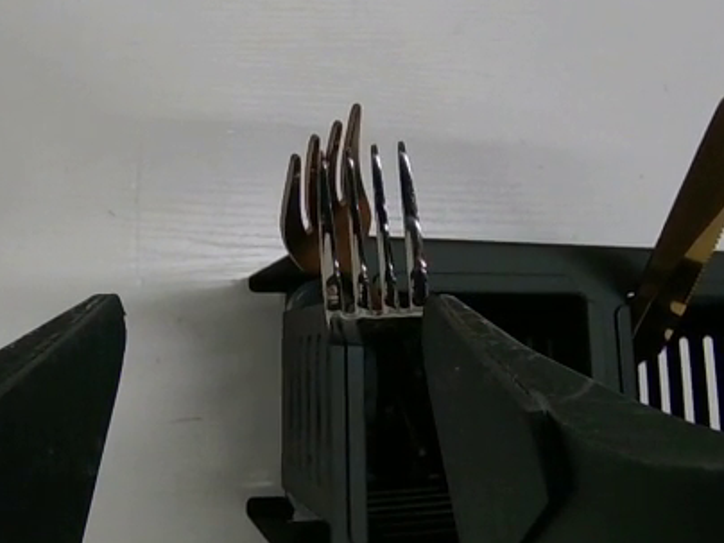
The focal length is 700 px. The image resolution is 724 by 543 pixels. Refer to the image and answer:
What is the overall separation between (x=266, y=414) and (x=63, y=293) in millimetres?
106

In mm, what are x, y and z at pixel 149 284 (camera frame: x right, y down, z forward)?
(-96, 6, 311)

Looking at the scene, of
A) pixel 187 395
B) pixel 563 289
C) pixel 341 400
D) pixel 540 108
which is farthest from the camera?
pixel 540 108

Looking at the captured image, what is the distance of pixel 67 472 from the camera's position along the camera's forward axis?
4.37 inches

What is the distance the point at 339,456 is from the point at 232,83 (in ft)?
0.671

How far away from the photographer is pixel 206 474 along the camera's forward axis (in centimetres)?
31.1

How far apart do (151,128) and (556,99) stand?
0.221 meters

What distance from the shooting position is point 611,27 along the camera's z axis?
413 mm

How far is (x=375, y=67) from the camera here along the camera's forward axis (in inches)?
14.17

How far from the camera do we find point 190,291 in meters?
0.317

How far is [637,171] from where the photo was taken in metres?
0.406

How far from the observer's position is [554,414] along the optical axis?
0.279 ft

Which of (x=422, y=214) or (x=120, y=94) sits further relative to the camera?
(x=422, y=214)

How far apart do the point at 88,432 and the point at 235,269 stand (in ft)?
0.673

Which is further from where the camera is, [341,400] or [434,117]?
[434,117]

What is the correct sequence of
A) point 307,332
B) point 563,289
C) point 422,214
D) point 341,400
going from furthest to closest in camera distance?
1. point 422,214
2. point 307,332
3. point 563,289
4. point 341,400

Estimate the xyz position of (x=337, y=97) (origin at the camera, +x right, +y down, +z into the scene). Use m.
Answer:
(-0.013, -0.088, 0.351)

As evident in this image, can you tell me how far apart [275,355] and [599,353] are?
0.151 m

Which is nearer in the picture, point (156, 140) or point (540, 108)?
point (156, 140)

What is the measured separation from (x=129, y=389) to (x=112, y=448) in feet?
0.085

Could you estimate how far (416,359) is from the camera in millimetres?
226

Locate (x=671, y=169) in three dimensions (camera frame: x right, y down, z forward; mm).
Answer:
(176, -59, 414)

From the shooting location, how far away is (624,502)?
0.062m
